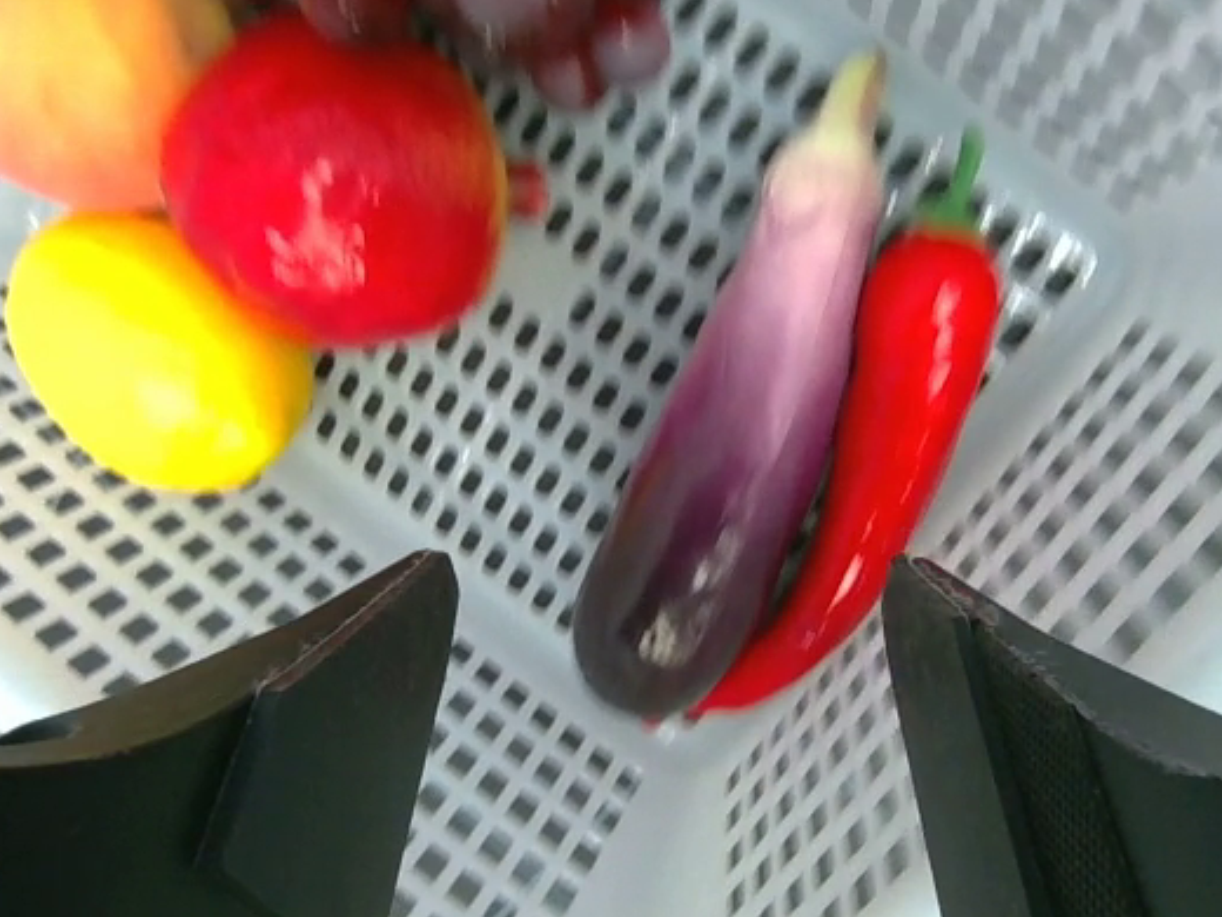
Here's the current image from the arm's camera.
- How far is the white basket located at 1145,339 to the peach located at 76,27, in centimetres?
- roughly 24.5 centimetres
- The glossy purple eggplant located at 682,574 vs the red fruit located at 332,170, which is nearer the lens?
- That's the red fruit.
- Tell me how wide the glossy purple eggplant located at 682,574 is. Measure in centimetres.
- It's about 3.7 centimetres across.
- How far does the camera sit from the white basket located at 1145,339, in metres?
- Roughly 0.212 metres.
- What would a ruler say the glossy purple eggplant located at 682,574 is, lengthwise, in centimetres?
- It comes to about 15.0 centimetres.
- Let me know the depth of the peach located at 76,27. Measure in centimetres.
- The peach located at 76,27 sits about 19.3 centimetres away.
